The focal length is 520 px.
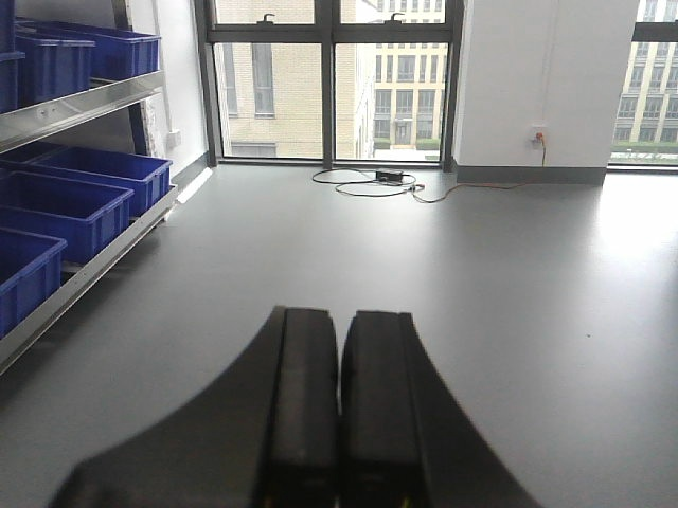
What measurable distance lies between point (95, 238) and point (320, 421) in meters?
1.847

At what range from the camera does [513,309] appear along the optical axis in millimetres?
1856

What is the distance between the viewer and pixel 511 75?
3.056m

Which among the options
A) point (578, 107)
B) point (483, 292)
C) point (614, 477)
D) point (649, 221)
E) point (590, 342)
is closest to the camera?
point (614, 477)

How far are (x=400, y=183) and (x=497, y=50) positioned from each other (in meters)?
0.935

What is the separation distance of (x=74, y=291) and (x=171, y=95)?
5.501 ft

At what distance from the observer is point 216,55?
355.7 cm

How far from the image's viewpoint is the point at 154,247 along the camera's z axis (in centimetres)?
239.6

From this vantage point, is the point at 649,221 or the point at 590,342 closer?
the point at 590,342

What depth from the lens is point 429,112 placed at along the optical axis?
3475 mm

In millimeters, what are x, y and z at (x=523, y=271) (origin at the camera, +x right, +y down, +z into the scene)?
(786, 168, 2122)

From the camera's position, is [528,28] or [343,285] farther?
[528,28]

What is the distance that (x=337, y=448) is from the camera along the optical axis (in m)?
0.085

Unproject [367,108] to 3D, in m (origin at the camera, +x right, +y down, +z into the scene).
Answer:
(0.254, -0.821, 3.524)

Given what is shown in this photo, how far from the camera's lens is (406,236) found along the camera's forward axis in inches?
97.25

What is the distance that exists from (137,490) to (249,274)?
2.086 meters

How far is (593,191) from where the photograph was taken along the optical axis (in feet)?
10.036

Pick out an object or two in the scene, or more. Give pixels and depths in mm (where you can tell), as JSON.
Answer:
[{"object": "rack", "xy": [84, 106], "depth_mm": 1752}, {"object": "windows", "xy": [329, 79]}]
